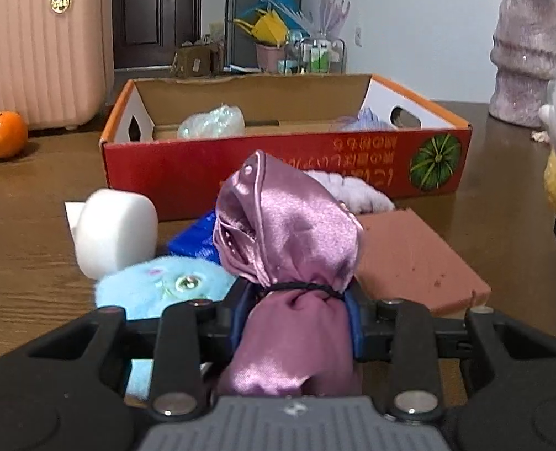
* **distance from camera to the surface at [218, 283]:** 210 mm.
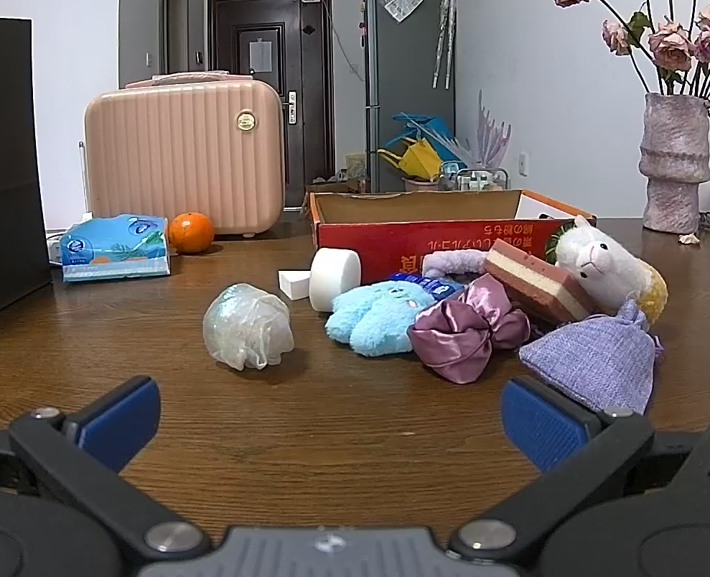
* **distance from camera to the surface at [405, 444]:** 311 mm.
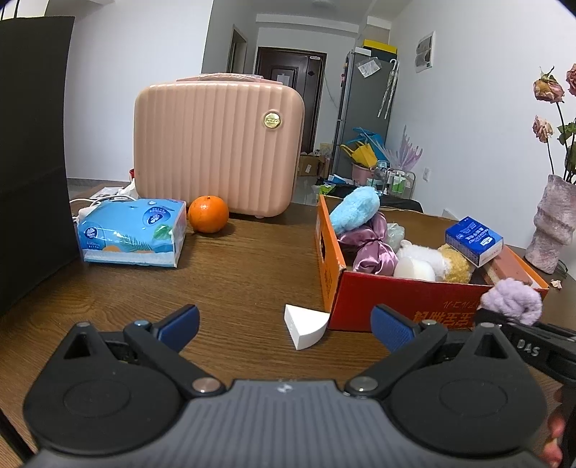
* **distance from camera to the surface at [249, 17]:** 2960 mm.
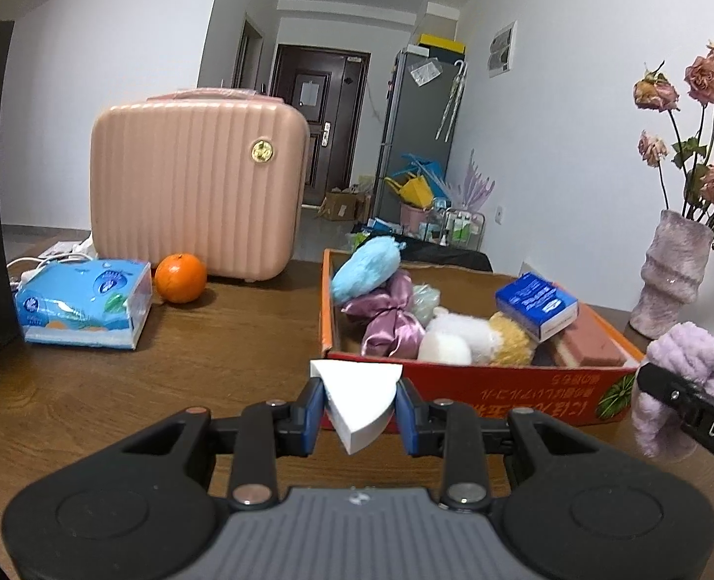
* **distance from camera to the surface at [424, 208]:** 2554 mm.
